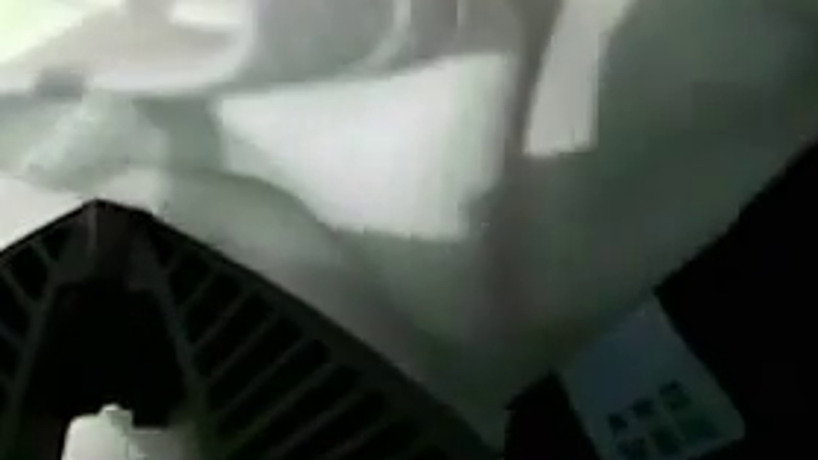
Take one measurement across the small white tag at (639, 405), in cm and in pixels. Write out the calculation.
Physical size ≈ 1.5 cm
Endpoints: (591, 438), (703, 363)
Size in pixels = sqrt((703 - 591)^2 + (438 - 363)^2) = 135 px
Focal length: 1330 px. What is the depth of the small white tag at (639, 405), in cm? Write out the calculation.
Distance from the camera = focal length * physical size / size in pixels = 1330 * 1.5 / 135 = 14.8 cm
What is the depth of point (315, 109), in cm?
13.1
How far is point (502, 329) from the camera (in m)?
0.139
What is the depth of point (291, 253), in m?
0.136
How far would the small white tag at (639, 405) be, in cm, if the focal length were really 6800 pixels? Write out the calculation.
Distance from the camera = focal length * physical size / size in pixels = 6800 * 1.5 / 135 = 75.6 cm
